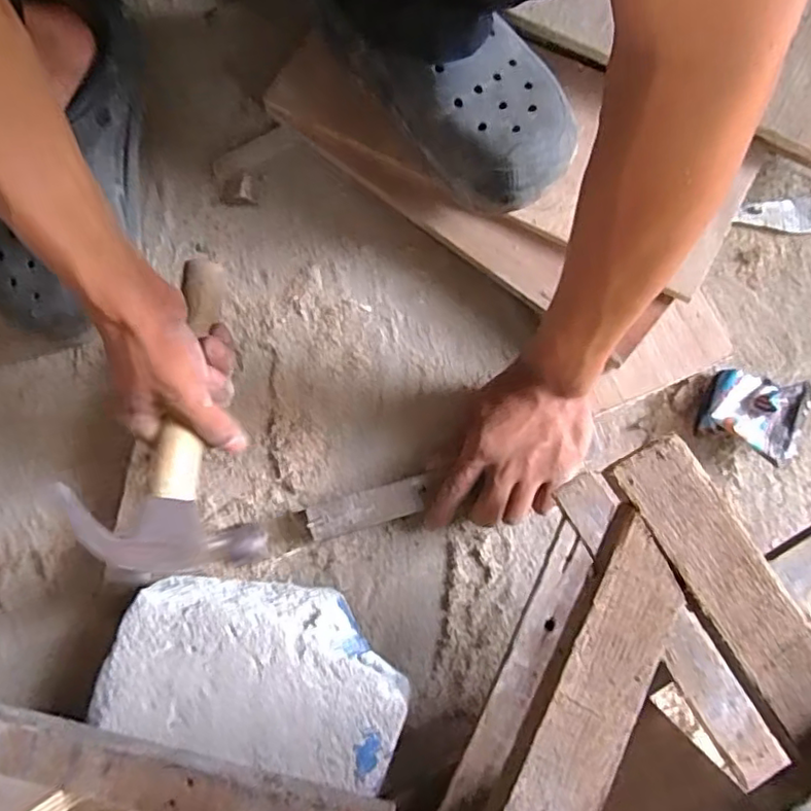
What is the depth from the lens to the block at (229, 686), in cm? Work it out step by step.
Edge pixels: (114, 637), (407, 711)
Physical size parallel to the image plane ≈ 21.7 cm
Size in the image = √((407 − 114)² + (711 − 637)²) = 302 px
Focal length ≈ 630 px
Distance = focal length × physical size ÷ size in the image = 630 × 21.7 ÷ 302 = 45.3 cm
